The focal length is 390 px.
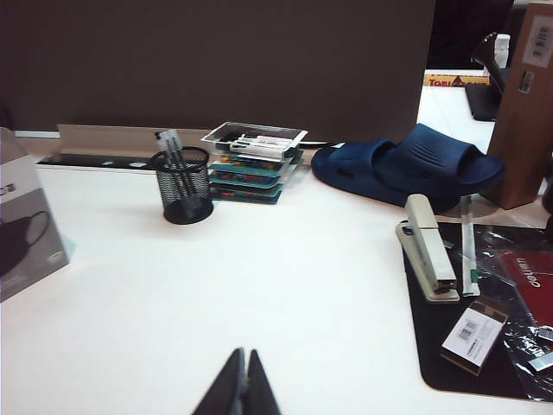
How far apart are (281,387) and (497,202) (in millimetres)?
483

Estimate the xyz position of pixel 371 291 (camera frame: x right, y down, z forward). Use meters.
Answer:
(0.112, 0.107, 0.492)

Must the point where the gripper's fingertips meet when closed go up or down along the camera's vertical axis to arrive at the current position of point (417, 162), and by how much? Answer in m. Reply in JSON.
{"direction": "up", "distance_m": 0.105}

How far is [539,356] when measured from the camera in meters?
0.398

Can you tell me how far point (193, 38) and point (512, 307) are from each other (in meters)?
0.705

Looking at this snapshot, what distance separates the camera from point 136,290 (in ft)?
1.667

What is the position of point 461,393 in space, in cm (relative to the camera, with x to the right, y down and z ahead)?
(17.1, 17.8, 37.4)

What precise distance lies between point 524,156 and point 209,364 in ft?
1.777

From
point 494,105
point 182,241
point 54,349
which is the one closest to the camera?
point 54,349

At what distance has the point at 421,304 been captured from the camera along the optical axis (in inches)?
18.46

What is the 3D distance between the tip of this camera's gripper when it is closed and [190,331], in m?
0.379

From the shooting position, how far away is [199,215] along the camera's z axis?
64.1cm

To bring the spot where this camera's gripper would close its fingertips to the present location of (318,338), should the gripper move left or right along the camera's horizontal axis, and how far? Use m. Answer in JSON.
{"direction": "right", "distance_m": 0.050}

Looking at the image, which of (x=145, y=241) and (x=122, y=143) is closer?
(x=145, y=241)

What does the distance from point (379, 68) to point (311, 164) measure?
8.68 inches

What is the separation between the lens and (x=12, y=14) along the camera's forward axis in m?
0.813

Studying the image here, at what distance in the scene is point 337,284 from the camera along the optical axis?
0.505 m

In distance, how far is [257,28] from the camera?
74.5cm

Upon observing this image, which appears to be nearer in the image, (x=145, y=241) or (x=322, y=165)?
(x=145, y=241)

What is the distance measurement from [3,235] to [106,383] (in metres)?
0.232

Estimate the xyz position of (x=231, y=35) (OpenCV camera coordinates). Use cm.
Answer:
(-9.7, -32.9, 76.1)

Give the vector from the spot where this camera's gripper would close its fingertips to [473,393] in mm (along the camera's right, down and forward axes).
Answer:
(190, 140, 277)

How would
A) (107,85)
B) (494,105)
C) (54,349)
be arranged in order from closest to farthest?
1. (54,349)
2. (107,85)
3. (494,105)

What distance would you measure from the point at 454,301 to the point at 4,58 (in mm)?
1015

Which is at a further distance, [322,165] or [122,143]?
[122,143]

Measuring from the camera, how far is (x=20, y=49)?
0.854 m

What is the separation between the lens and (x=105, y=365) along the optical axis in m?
0.413
